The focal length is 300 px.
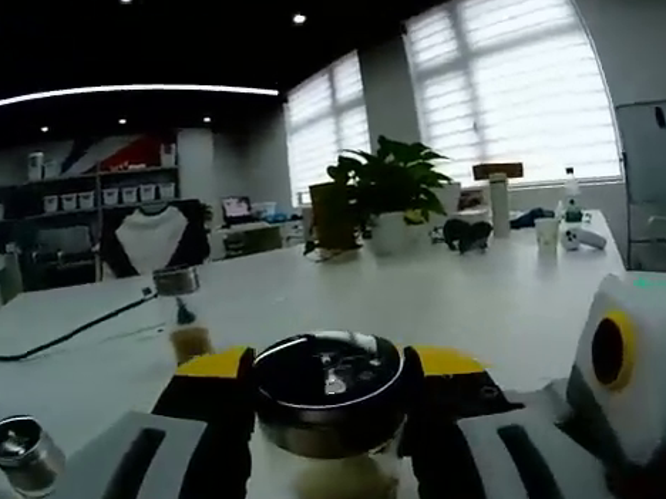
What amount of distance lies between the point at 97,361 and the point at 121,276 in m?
0.80

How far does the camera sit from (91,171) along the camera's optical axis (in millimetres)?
3667

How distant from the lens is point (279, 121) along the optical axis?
14.392 feet

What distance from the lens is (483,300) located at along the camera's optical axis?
433 millimetres

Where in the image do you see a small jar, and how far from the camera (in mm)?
(187, 330), 298 mm

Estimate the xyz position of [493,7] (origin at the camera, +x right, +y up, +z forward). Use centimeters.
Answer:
(134.3, 193.7, 158.2)

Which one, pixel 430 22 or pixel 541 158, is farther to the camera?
pixel 430 22

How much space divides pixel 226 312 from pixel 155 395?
276 mm

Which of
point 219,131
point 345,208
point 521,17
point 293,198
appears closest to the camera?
point 345,208

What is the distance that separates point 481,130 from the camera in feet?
6.77

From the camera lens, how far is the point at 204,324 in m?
0.32

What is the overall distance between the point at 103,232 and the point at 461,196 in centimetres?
180.3

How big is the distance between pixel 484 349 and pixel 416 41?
2945 millimetres

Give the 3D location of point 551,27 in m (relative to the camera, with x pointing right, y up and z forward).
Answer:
(1.645, 1.574, 1.288)

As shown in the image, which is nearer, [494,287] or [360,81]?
[494,287]

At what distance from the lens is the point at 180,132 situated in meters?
4.53

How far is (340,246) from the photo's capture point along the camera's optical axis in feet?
3.58

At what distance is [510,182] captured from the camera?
1965 millimetres
